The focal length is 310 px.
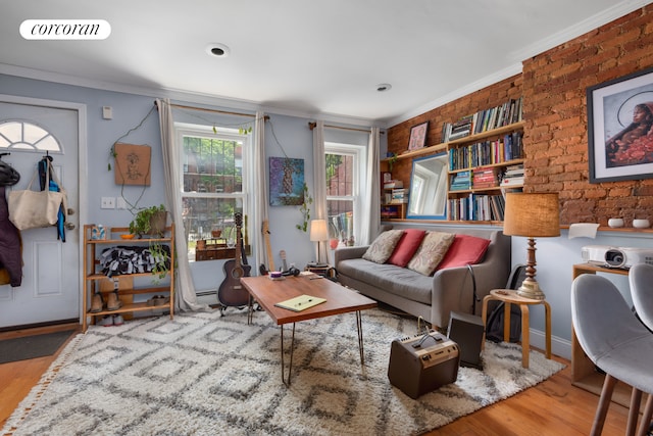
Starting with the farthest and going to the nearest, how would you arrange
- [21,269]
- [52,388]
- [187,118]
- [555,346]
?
[187,118] > [21,269] > [555,346] > [52,388]

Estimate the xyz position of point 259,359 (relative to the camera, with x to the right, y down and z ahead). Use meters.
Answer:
(-0.46, 0.97, 2.12)

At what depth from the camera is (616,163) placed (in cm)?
204

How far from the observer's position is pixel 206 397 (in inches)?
66.7

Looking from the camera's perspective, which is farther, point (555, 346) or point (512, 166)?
point (512, 166)

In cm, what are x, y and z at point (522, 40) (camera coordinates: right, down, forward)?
(151, -137, 238)

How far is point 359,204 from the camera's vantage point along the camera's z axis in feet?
14.9

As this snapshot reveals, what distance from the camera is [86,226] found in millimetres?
2723

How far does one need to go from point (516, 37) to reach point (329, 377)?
2.78 metres

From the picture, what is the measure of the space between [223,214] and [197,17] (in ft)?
6.93

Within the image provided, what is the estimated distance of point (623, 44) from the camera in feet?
6.60

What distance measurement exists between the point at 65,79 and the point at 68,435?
119 inches

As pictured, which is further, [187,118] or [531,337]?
[187,118]

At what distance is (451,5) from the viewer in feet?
6.51

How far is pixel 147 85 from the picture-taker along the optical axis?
3.15 m

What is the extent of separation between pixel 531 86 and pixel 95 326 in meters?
4.34

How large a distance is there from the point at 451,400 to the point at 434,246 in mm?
1638

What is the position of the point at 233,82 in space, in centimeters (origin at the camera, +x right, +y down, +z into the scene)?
(-95, -137, 312)

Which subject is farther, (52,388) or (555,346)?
(555,346)

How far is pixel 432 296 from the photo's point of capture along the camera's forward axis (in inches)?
96.4

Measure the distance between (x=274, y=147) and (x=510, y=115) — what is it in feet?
8.36

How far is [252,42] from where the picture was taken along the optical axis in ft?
7.84

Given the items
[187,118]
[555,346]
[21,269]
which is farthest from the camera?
[187,118]
